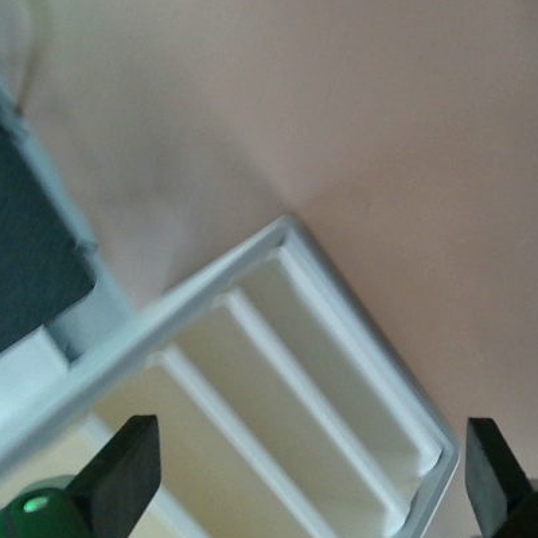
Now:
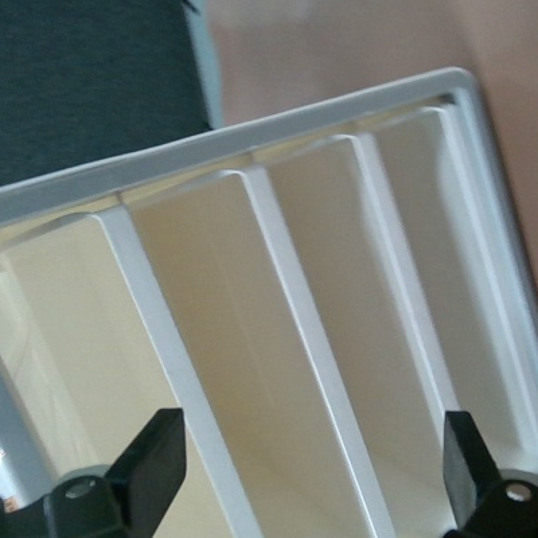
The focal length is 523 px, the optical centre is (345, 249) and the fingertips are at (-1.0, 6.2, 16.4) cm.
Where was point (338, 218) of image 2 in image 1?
[235, 351]
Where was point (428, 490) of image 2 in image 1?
[365, 509]
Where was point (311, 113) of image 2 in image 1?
[196, 296]
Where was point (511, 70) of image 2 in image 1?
[315, 210]
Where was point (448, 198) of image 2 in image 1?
[305, 303]
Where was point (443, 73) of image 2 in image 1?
[274, 225]
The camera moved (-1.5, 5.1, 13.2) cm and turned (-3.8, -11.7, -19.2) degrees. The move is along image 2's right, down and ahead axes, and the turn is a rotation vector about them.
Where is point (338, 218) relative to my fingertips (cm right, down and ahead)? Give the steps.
Same point in image 1: (235, 351)
Lens distortion: small
Without the rotation = (235, 351) rotated by (3.8, 11.7, 19.2) degrees = (321, 291)
Disparity in y = 291 − 218 = 73 px
Pixels from centre = 291 − 249 = 42 px
Depth = (focal length × move down − pixels from centre × move ahead) ÷ disparity = (523 × 5.1 − 42 × 13.2) ÷ 73 = (2667.3 − 554.4) ÷ 73 = 2112.9 ÷ 73 = 28.9 cm
Right of the camera = (x − centre x) × depth ÷ focal length = (338 − 345) × 28.9 ÷ 523 = -0.4 cm
Down from the camera = (y − centre y) × depth ÷ focal length = (218 − 249) × 28.9 ÷ 523 = -1.7 cm
Offset = (right, down, depth) − fingertips = (-0.4, -1.7, 28.9) − (-1.0, 6.2, 16.4) = (0.6, -7.9, 12.5) cm
Between the fingers? no
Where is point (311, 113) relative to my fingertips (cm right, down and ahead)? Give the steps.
Same point in image 1: (196, 296)
Lens distortion: small
Without the rotation = (196, 296) rotated by (3.8, 11.7, 19.2) degrees = (304, 228)
Disparity in y = 228 − 113 = 115 px
Pixels from centre = 228 − 249 = -21 px
Depth = (focal length × move down − pixels from centre × move ahead) ÷ disparity = (523 × 5.1 − (-21) × 13.2) ÷ 115 = (2667.3 − (-277.2)) ÷ 115 = 2944.5 ÷ 115 = 25.6 cm
Right of the camera = (x − centre x) × depth ÷ focal length = (311 − 345) × 25.6 ÷ 523 = -1.7 cm
Down from the camera = (y − centre y) × depth ÷ focal length = (113 − 249) × 25.6 ÷ 523 = -6.7 cm
Offset = (right, down, depth) − fingertips = (-1.7, -6.7, 25.6) − (-1.0, 6.2, 16.4) = (-0.7, -12.9, 9.2) cm
Between the fingers? no
